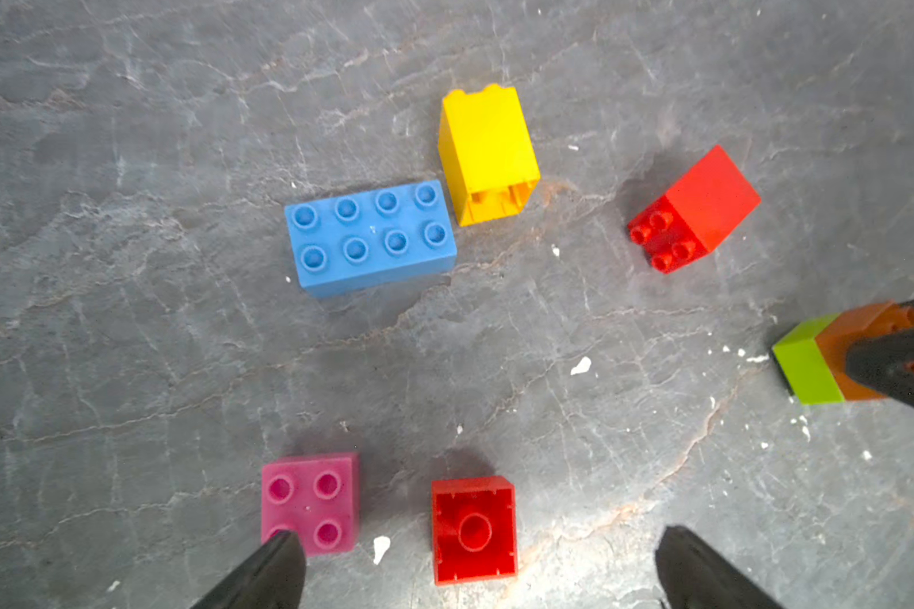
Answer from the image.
Along the direction of approach, how far does the pink brick at (310,502) lie ahead of the tips? I need it in millimetres.
39 millimeters

How should I move — left/right, up/down — so the gripper aims at the toppled yellow brick at (489,153)? I need it in millimetres.
right by 4 millimeters, then up by 81 millimeters

What move in the gripper's own frame would carry the fingertips to the blue brick at (372,236)? I need it in millimetres.
left by 43 millimeters, then up by 53 millimeters, then forward by 96 millimeters

find the forward offset of the toppled yellow brick at (489,153) from the fingertips along the gripper's axis
I need it in millimetres.
110 millimeters

Determine the left-right offset of the red brick at (473,530) from the fingertips. I need it in millimetres.
left by 2 millimeters

The red brick at (473,530) — how far ahead of the fingertips along the approach axis? I need it in millimetres.
41 millimeters

Find the left/right offset of the pink brick at (310,502) relative to the tips of the gripper. I need it in millimetres.
left by 62 millimeters

